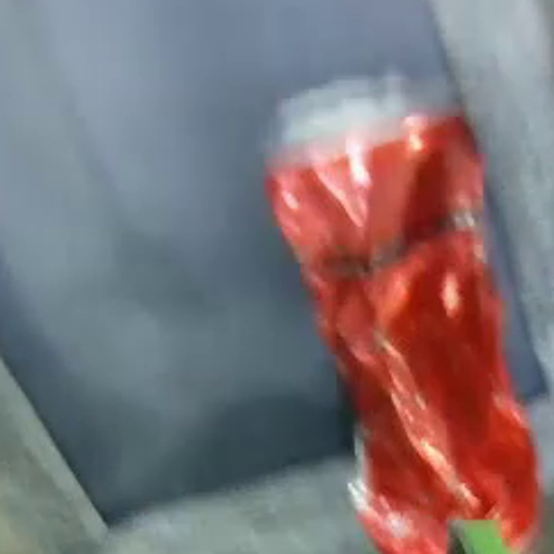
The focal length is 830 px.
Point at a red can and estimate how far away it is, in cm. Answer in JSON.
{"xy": [406, 335], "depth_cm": 20.9}
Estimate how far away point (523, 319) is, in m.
0.240
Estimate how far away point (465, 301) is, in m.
0.211
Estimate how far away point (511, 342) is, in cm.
24.3
